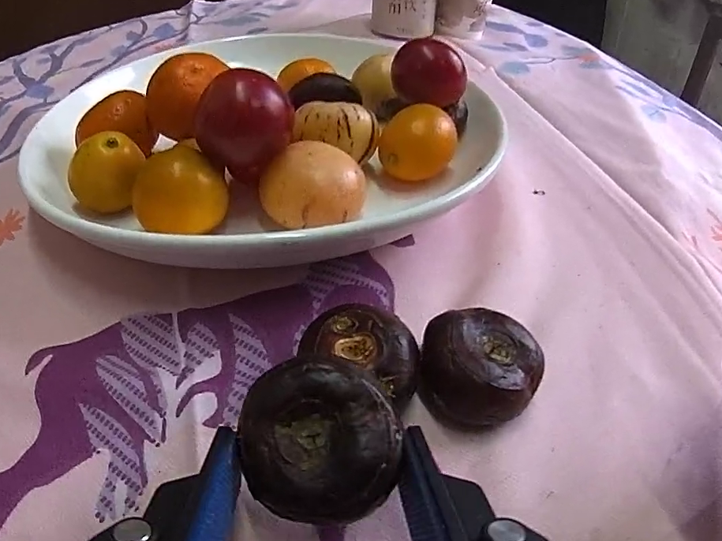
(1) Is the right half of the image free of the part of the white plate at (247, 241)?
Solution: Yes
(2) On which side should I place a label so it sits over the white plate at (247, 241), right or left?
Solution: Left
